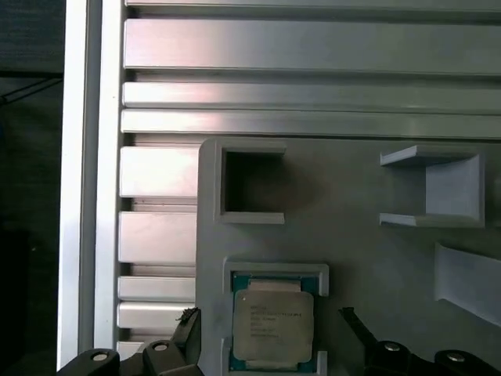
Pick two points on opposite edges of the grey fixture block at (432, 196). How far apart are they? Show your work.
Real size ≈ 3.8 cm
Edge pixels: (432, 145), (432, 226)
Apparent size = 226 − 145 = 81 px
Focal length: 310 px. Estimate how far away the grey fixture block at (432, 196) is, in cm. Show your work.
Distance from the camera = focal length × real size ÷ apparent size = 310 × 3.8 ÷ 81 = 14.5 cm
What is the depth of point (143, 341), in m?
0.189
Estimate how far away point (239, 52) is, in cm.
19.0
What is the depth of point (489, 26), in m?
0.189
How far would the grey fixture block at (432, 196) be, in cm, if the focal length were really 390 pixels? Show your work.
Distance from the camera = focal length × real size ÷ apparent size = 390 × 3.8 ÷ 81 = 18.3 cm
